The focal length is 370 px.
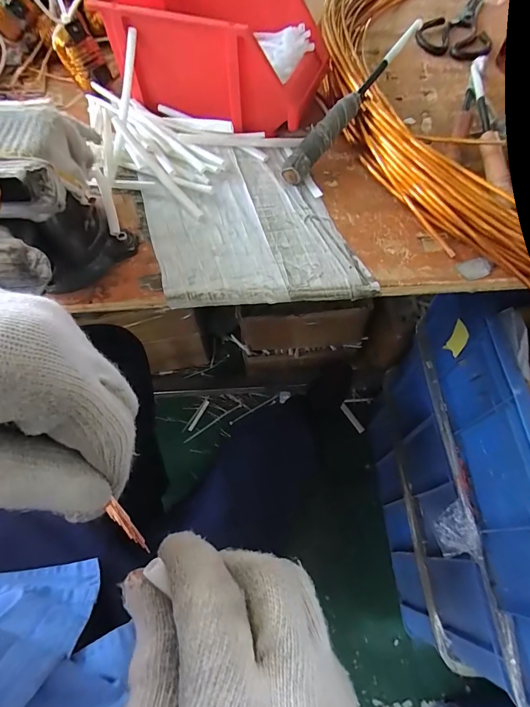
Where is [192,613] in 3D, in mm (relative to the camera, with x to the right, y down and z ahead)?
(-26, 95, 134)

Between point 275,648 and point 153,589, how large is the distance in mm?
54

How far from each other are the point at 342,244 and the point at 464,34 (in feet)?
1.701

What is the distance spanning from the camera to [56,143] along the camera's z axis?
33.6 cm

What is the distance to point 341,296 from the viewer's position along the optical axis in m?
0.388

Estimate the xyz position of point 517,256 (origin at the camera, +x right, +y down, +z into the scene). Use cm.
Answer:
(26.6, -10.2, 39.1)

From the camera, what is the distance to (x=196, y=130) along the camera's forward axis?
19.02 inches

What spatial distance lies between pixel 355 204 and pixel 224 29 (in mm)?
229

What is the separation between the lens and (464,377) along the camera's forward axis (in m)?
0.556

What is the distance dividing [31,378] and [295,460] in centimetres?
109.5

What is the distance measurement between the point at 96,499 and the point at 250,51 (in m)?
0.489

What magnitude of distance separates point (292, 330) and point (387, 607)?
737 millimetres

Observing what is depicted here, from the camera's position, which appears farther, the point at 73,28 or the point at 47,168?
the point at 73,28

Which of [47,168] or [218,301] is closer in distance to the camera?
[47,168]

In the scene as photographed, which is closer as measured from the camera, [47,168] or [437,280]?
[47,168]

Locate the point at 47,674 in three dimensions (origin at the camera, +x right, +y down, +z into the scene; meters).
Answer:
(-0.160, 0.236, 0.271)

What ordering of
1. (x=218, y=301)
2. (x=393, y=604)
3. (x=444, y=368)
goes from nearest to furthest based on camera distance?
(x=218, y=301)
(x=444, y=368)
(x=393, y=604)

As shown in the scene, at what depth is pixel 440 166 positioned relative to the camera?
44.4cm

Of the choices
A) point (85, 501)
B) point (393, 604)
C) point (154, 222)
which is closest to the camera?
point (85, 501)

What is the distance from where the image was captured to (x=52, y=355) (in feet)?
0.449

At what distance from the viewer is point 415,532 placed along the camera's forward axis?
0.782 m

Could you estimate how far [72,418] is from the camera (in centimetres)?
14.0

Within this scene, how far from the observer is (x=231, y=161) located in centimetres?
47.8
